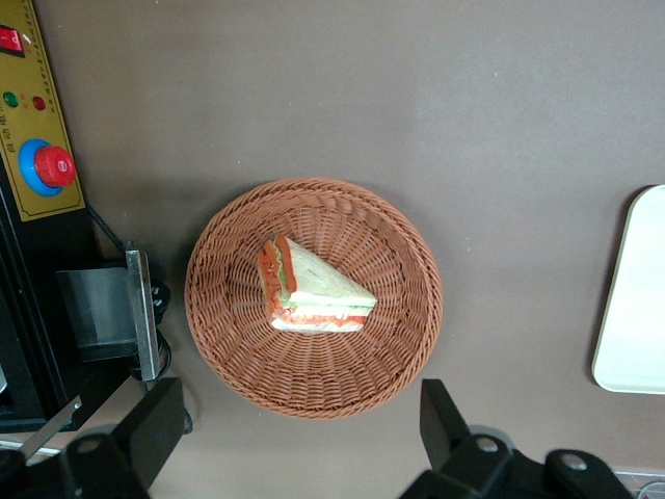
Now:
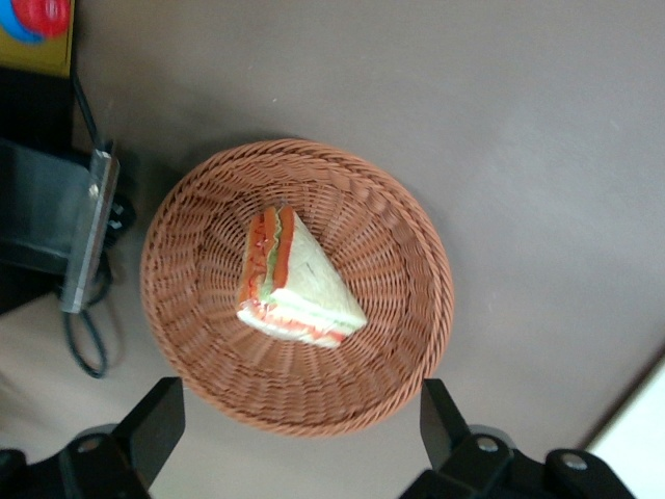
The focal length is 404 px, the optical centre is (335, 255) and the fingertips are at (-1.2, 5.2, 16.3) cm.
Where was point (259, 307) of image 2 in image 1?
[285, 313]
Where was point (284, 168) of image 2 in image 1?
[265, 208]
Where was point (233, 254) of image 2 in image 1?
[254, 289]
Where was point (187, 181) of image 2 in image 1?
[199, 246]
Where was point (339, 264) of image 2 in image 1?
[336, 263]
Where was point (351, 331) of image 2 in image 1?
[367, 311]
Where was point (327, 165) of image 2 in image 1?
[295, 193]
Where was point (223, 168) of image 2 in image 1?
[221, 226]
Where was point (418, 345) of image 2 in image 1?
[422, 300]
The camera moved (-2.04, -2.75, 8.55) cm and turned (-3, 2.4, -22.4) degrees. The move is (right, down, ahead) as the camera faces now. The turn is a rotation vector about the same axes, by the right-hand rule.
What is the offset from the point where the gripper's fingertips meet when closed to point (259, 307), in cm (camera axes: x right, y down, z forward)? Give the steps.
In image 1: (285, 313)
Lens distortion: small
Without the rotation = (285, 313) rotated by (3, -2.4, 22.4) degrees = (254, 266)
Shift in y = 266 - 307 = -41 px
Pixels from centre = 266 - 255 = 11 px
Depth = (focal length * move down - pixels from centre * move ahead) / shift = (404 * (-2.75) - 11 * 8.55) / (-41) = (-1111 - 94.05) / (-41) = -1205.05 / (-41) = 29.4 cm
Right of the camera = (x - centre x) * depth / focal length = (259 - 335) * 29.4 / 404 = -5.5 cm
Down from the camera = (y - centre y) * depth / focal length = (307 - 255) * 29.4 / 404 = 3.8 cm
Offset = (right, down, depth) - fingertips = (-5.5, 3.8, 29.4) - (-1.2, 5.2, 16.3) = (-4.3, -1.4, 13.1) cm
Would closing now pinch that exact spot? no
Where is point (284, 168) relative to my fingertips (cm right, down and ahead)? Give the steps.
In image 1: (265, 208)
Lens distortion: small
Without the rotation = (265, 208) rotated by (3, -2.4, 22.4) degrees = (275, 160)
Shift in x = 275 - 284 = -9 px, too small to triangulate
Estimated depth ≈ 35.6 cm
Right of the camera = (x - centre x) * depth / focal length = (284 - 335) * 35.6 / 404 = -4.5 cm
Down from the camera = (y - centre y) * depth / focal length = (168 - 255) * 35.6 / 404 = -7.7 cm
Offset = (right, down, depth) - fingertips = (-4.5, -7.7, 35.6) - (-1.2, 5.2, 16.3) = (-3.3, -12.9, 19.3) cm
Would closing now pinch that exact spot? no
